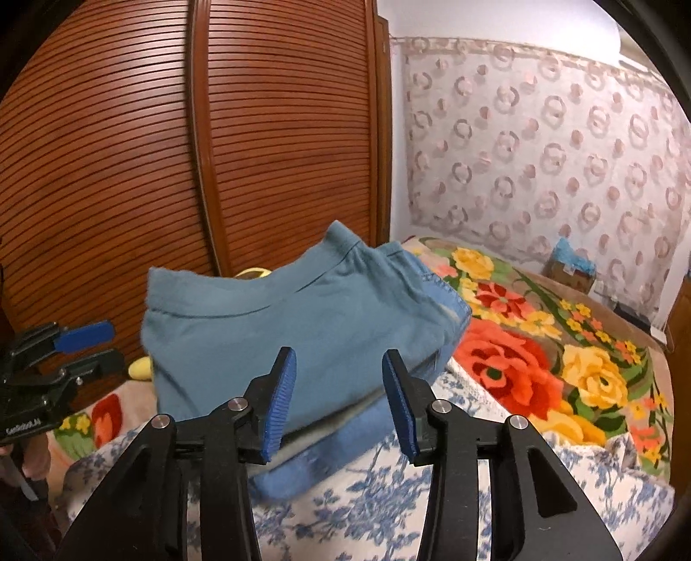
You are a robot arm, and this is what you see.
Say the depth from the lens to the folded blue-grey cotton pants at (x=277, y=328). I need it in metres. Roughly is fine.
Roughly 0.18 metres
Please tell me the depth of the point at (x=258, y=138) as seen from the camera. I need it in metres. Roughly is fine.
Roughly 0.64 metres
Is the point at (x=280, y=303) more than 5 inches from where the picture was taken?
Yes
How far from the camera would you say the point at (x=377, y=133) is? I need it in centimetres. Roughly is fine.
Roughly 96 centimetres
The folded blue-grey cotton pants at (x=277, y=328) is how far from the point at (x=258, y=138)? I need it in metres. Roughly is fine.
Roughly 0.67 metres
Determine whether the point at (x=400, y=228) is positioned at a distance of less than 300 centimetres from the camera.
Yes
